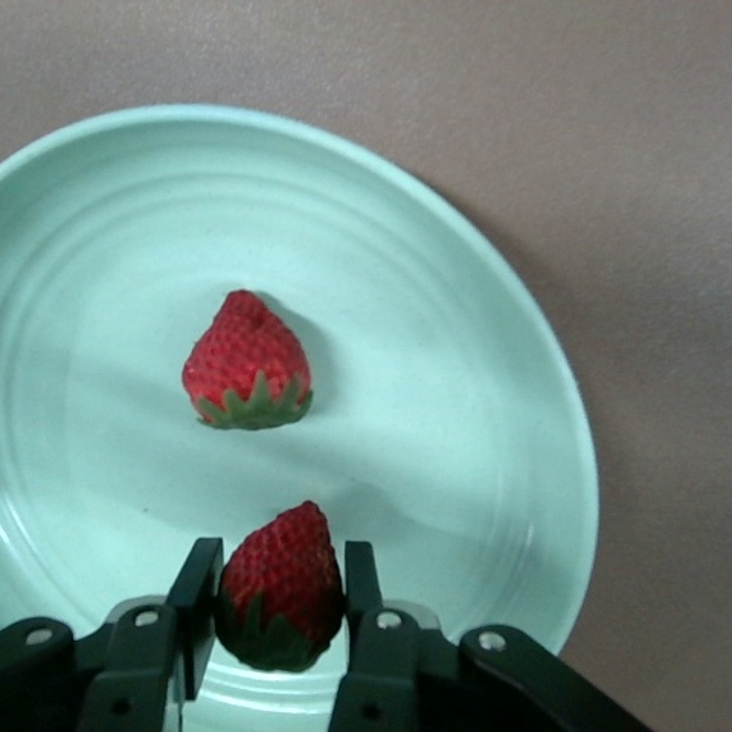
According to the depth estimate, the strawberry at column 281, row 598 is 5.2 inches from the camera.
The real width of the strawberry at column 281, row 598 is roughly 1.1 inches.
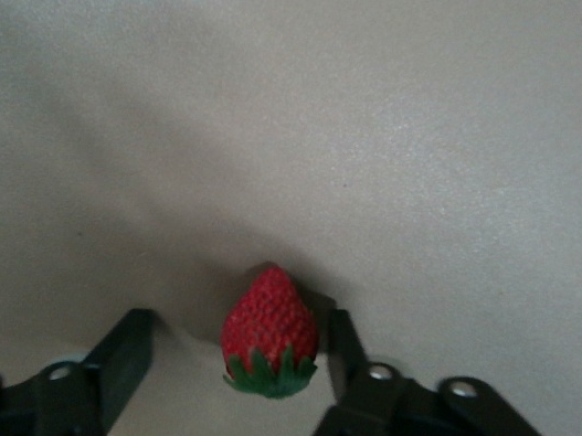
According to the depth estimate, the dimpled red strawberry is 4.9 inches from the camera.
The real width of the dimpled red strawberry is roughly 1.2 inches.
